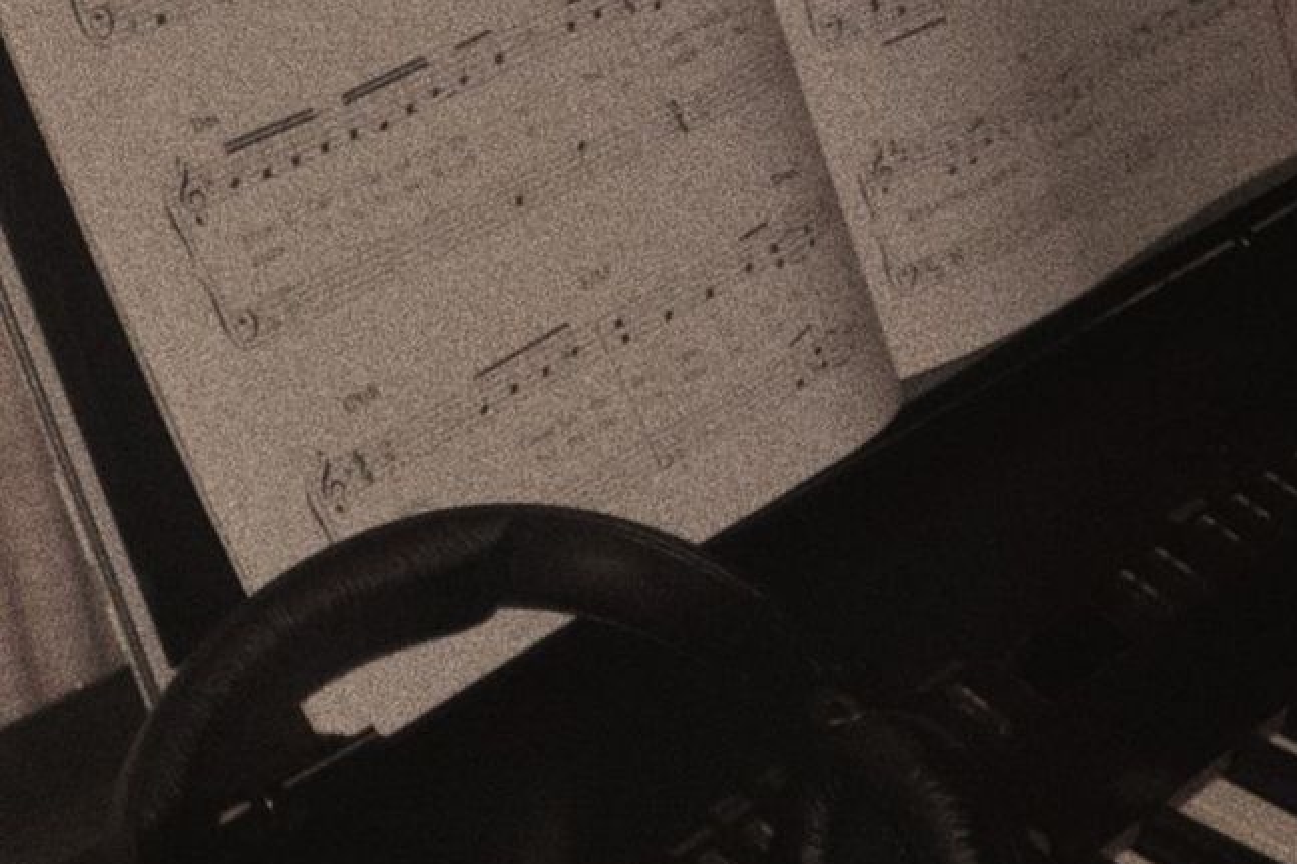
How far is the padded headband located at x=371, y=626 from where the picture was taken?
A) 0.710 meters
B) 0.999 meters
A

depth from camera for the spot at pixel x=947, y=606
A) 2.347 meters
B) 0.851 meters
C) 0.512 meters
D) 1.413 meters
B

Say the depth of the spot at pixel x=450, y=159.
A) 0.753 meters
B) 1.338 meters
C) 2.378 meters
A

Where along the depth axis is the spot at pixel x=209, y=99, counting from the camera?
A) 0.718 meters
B) 3.289 meters
C) 1.537 meters
D) 7.040 meters
A

Depth of the spot at pixel x=1149, y=770 from the viewer?
A) 0.866 meters
B) 1.431 meters
C) 3.902 meters
D) 2.363 meters
A

What distance is there between the spot at pixel x=1149, y=770 and the padded headband located at x=371, y=626?
A) 0.237 meters
B) 0.335 meters
A

